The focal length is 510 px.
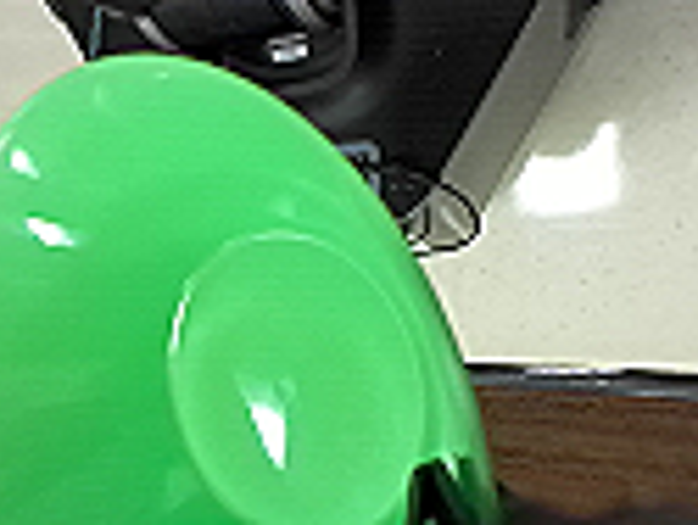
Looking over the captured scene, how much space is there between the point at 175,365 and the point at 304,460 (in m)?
0.059

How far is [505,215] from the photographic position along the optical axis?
0.746 meters

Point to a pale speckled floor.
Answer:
[695, 209]

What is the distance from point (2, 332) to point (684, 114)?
72.0cm

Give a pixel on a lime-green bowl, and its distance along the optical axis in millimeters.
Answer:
(192,321), 185 millimeters

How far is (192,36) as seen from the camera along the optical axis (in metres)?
0.451

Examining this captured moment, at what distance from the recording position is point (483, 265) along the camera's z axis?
30.83 inches

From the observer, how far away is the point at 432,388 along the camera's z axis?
113mm

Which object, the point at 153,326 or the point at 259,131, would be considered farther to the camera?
the point at 153,326

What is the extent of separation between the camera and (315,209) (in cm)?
13.7

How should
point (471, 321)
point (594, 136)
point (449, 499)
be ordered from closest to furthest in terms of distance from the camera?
point (449, 499) → point (594, 136) → point (471, 321)

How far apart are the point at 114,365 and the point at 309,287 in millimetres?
82

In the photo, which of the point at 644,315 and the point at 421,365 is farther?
the point at 644,315

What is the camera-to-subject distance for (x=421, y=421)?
0.141 meters

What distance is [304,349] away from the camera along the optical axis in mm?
164

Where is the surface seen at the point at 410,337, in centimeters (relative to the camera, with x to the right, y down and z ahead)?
(1.4, 1.8, 11.7)

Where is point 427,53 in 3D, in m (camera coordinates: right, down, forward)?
(0.064, -0.171, 0.409)

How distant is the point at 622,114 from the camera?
64.0 centimetres

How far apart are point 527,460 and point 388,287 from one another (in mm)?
860
